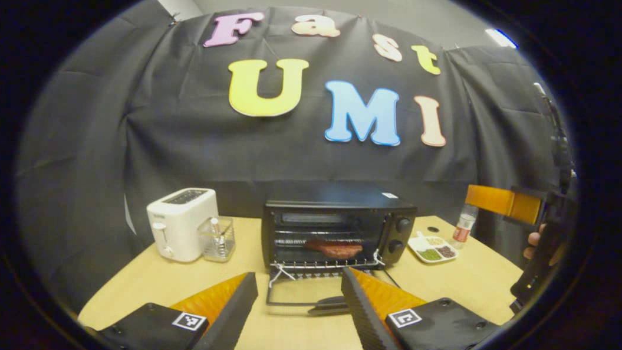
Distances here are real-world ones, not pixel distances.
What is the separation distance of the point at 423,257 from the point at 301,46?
109.4 centimetres

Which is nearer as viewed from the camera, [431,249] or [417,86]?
[431,249]

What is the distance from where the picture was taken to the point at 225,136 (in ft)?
2.29

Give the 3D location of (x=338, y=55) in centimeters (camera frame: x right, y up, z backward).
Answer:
(14.9, 66.9, -75.3)

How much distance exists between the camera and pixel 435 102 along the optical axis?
85.0 centimetres

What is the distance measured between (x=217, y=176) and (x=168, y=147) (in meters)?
0.28

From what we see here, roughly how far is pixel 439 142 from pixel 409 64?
551 millimetres

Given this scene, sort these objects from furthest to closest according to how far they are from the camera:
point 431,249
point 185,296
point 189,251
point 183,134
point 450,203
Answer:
1. point 450,203
2. point 183,134
3. point 431,249
4. point 189,251
5. point 185,296

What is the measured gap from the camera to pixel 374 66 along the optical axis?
788mm

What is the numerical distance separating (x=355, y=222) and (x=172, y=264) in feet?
1.87

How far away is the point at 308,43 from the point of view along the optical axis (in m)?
0.73

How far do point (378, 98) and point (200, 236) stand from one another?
94.8 centimetres

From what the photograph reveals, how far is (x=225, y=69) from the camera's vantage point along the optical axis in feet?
2.20

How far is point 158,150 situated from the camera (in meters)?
0.63

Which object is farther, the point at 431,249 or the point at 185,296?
the point at 431,249

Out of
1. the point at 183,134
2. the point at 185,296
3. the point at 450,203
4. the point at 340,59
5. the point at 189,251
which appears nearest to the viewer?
the point at 185,296

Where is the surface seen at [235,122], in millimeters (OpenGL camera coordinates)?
(-301, 248, -699)

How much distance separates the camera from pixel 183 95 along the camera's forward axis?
637 millimetres

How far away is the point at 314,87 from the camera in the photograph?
2.460 feet

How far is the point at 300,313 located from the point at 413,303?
12.19 inches

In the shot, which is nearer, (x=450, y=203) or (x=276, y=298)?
(x=276, y=298)

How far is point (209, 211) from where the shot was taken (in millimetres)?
509

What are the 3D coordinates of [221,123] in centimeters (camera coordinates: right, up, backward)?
(-35.8, 24.6, -68.8)
